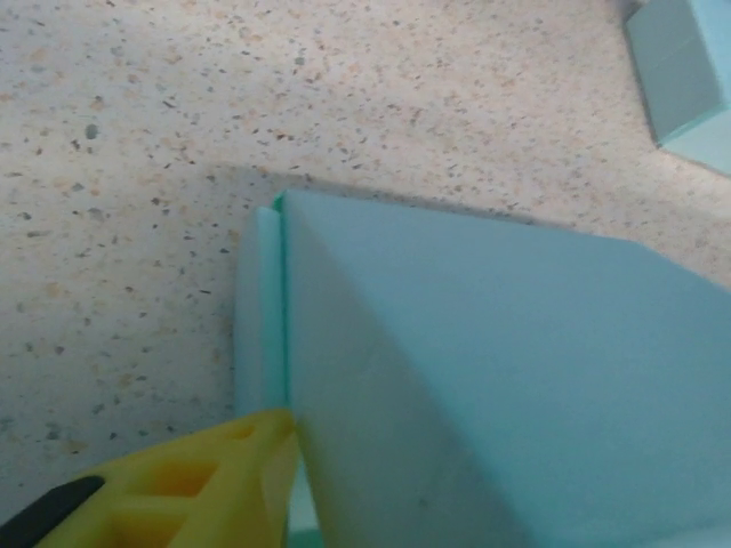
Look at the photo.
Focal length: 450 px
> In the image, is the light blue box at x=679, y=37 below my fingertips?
No
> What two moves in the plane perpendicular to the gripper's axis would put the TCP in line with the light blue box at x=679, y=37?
18.9 centimetres right; 7.9 centimetres up
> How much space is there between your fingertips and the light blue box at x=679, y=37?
About 32.0 centimetres
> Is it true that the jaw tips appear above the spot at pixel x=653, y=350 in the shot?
No
